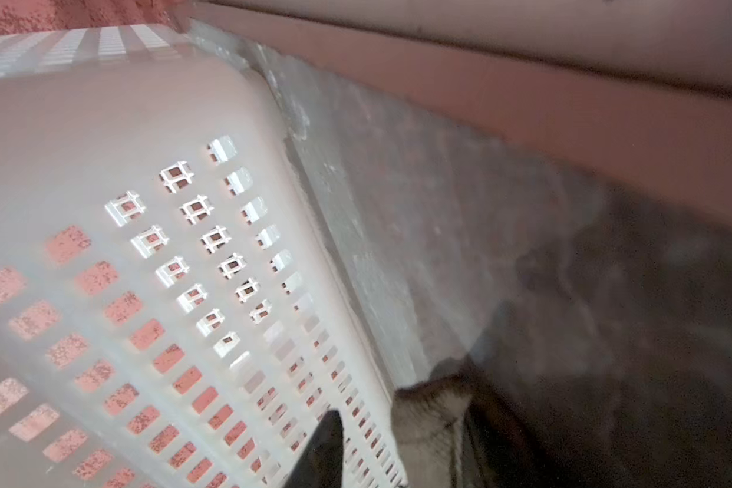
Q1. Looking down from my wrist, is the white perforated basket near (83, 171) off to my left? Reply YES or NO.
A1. YES

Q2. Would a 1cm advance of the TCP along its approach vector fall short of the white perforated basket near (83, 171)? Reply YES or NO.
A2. YES

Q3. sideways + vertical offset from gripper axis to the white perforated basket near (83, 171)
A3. left: 7.2cm and up: 5.2cm

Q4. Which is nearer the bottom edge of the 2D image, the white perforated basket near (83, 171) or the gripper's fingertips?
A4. the gripper's fingertips

